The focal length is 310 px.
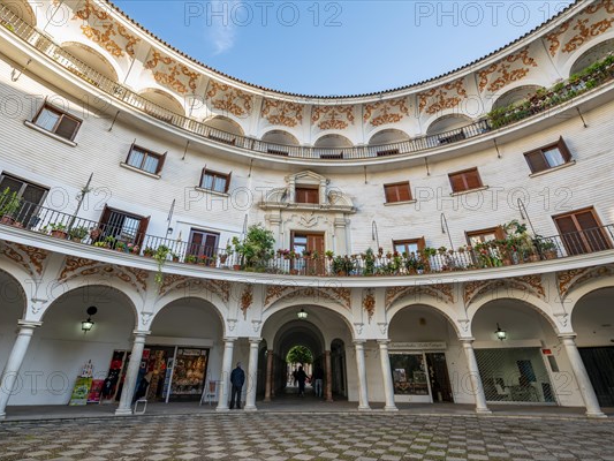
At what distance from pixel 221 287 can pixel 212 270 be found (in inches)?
44.7

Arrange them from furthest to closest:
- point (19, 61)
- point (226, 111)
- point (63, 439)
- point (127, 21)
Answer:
point (226, 111) → point (127, 21) → point (19, 61) → point (63, 439)

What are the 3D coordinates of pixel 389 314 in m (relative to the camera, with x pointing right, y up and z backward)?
(2.99, -3.02, -11.42)

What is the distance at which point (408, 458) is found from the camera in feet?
16.4

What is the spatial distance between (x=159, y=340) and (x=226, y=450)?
25.3 ft

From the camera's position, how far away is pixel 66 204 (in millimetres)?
9881

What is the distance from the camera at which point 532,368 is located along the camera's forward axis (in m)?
12.1

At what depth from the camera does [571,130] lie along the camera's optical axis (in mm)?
12305

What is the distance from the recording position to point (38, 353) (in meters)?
9.69

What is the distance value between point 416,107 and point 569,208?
8309 mm

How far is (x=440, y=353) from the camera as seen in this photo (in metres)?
13.0

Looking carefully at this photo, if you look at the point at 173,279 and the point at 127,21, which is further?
the point at 127,21

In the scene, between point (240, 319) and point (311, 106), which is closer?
point (240, 319)

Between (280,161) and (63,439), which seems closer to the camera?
(63,439)

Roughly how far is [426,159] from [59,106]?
48.2ft

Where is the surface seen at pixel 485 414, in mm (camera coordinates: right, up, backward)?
(5412, -5581, -9678)

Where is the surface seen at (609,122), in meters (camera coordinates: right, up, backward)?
(10.84, 3.87, -11.55)

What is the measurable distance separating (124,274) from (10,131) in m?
5.63

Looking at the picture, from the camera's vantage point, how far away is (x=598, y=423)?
8159 mm

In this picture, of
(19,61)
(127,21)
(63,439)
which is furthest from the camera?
(127,21)

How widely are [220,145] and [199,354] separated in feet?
28.6

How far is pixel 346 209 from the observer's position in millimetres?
14158

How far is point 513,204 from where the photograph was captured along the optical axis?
40.7ft
